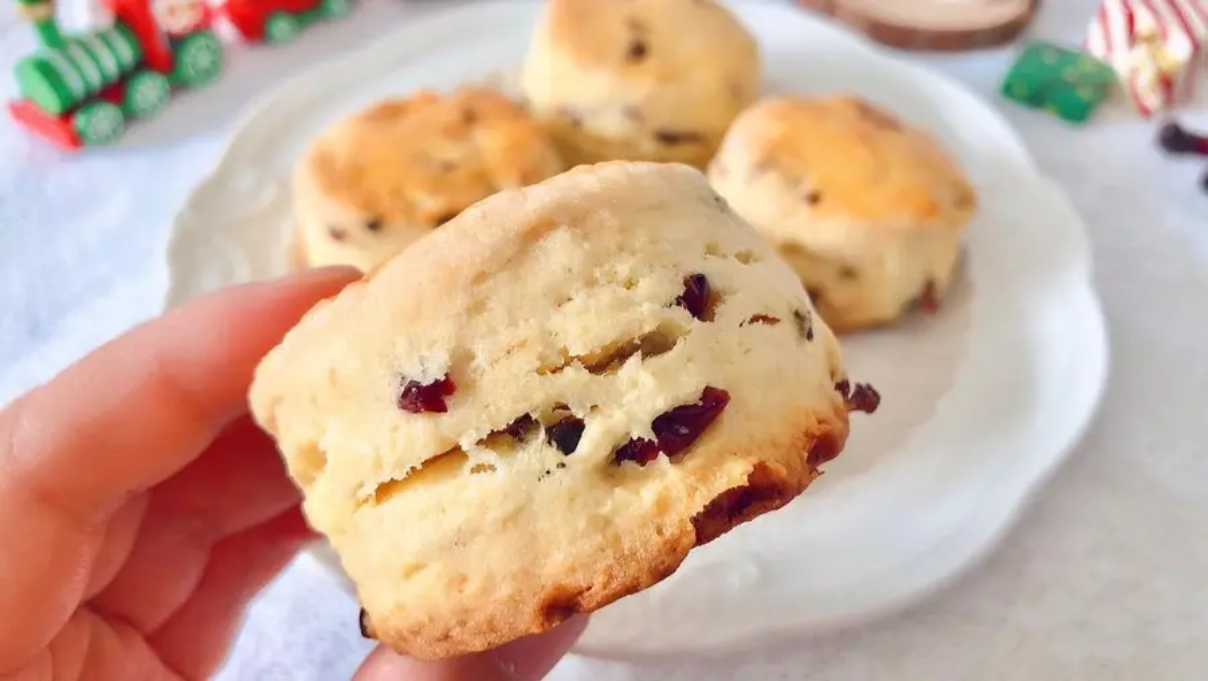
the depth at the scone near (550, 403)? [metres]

0.156

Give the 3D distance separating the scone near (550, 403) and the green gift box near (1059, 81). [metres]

0.184

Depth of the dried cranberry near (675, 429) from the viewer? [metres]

0.155

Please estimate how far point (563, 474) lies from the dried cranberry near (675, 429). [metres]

0.013

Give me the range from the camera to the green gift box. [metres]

0.300

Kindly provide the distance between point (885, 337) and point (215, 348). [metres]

0.111

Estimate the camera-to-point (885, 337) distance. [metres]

0.246

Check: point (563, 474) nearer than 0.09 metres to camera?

no

